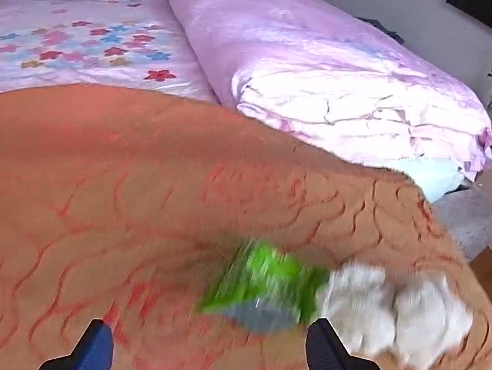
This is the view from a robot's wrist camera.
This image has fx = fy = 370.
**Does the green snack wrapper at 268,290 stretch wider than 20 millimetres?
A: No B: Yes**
B

